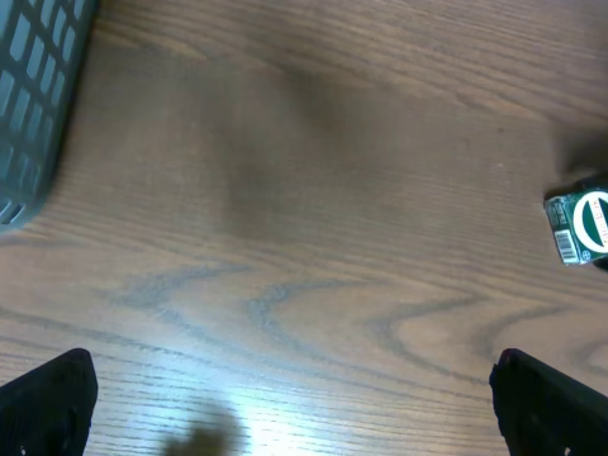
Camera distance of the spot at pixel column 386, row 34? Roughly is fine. Looks like 0.40 metres.
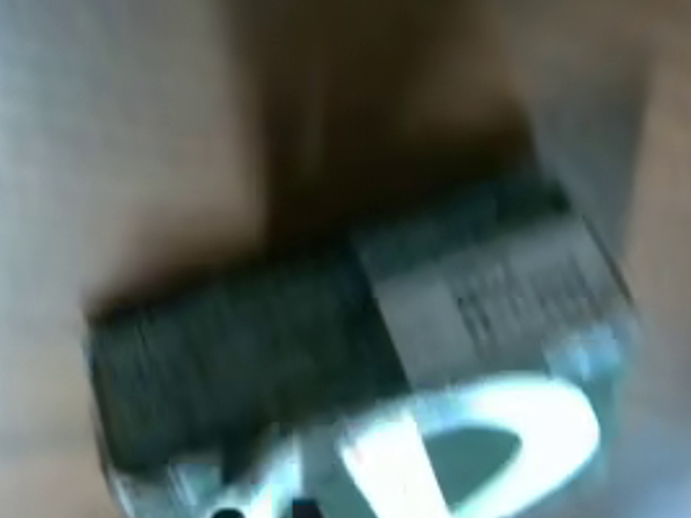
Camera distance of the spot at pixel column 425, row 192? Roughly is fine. Looks like 0.11 metres.
